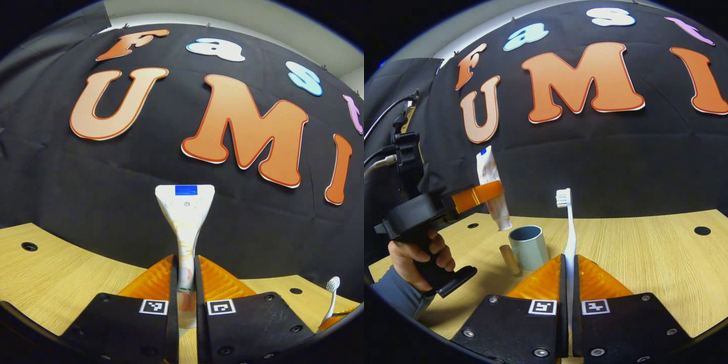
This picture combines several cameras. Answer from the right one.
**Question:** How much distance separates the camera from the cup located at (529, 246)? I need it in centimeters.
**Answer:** ~28.2 centimeters

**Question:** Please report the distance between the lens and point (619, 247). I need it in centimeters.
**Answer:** ~32.2 centimeters

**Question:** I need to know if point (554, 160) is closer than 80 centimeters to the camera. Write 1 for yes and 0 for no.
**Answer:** 1

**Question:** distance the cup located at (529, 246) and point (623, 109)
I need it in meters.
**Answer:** ~0.431 meters

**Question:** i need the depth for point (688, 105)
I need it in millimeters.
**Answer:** ~253 millimeters

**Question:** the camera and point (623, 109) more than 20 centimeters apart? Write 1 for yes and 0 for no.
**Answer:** 1

